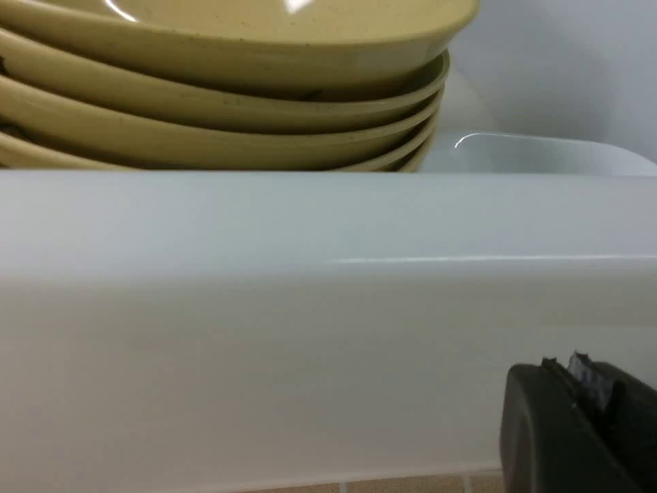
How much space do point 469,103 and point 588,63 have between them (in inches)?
4.54

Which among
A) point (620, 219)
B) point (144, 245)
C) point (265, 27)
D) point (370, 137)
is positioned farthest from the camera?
point (265, 27)

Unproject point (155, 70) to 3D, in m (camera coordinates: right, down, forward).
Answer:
(-0.042, -0.043, 0.151)

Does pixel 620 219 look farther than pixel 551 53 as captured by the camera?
No

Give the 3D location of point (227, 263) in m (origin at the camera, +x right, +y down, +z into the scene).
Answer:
(-0.014, 0.002, 0.088)

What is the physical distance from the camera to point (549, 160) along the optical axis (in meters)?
0.261

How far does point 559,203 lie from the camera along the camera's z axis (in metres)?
0.110

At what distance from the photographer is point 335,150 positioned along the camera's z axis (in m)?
0.179

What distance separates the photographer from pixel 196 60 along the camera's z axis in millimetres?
149

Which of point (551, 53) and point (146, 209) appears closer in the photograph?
point (146, 209)

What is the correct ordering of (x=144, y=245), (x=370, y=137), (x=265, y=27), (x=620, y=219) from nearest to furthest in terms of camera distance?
1. (x=144, y=245)
2. (x=620, y=219)
3. (x=370, y=137)
4. (x=265, y=27)

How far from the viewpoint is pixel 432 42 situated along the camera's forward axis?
184 mm

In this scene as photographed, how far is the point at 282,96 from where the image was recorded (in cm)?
16.6

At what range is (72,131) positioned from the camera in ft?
0.514

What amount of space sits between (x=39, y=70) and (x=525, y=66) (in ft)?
1.030

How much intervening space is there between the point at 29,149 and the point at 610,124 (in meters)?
0.271

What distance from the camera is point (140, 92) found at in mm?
150

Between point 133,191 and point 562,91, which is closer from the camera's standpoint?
point 133,191

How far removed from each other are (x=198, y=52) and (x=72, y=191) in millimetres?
69

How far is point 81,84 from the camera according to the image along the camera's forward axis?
15.0 centimetres

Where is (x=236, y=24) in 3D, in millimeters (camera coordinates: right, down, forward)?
(-46, -111, 313)

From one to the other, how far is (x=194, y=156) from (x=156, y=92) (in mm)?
19
